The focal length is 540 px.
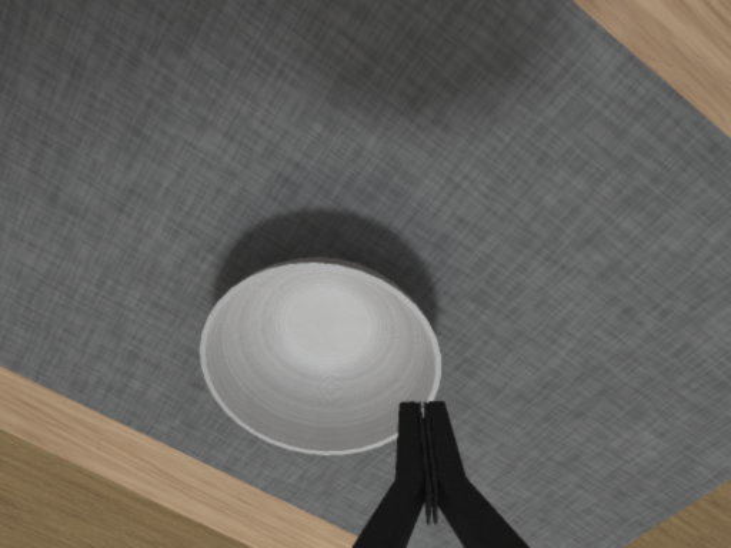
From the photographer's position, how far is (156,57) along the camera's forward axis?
0.258m

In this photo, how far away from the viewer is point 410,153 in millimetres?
275

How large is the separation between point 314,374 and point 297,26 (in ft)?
0.659

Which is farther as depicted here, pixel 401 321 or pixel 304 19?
pixel 401 321

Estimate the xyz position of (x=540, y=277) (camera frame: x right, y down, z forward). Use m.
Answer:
(0.100, 0.002, 0.307)

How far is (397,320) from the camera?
12.29 inches

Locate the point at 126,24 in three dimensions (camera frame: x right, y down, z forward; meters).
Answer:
(-0.112, -0.117, 0.252)

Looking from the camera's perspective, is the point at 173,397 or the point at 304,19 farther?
the point at 173,397

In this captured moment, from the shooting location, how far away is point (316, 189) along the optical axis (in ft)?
0.942

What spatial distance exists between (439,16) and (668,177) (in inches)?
5.64

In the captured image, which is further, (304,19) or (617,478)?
(617,478)

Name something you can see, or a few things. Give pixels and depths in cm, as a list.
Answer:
- bowl (319, 356): 33.7 cm

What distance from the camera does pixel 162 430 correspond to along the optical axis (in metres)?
0.381

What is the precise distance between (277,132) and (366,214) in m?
0.063

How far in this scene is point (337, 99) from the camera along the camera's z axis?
10.39 inches

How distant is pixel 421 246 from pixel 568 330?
4.18 inches

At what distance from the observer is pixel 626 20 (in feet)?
0.792

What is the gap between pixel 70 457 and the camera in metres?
0.400
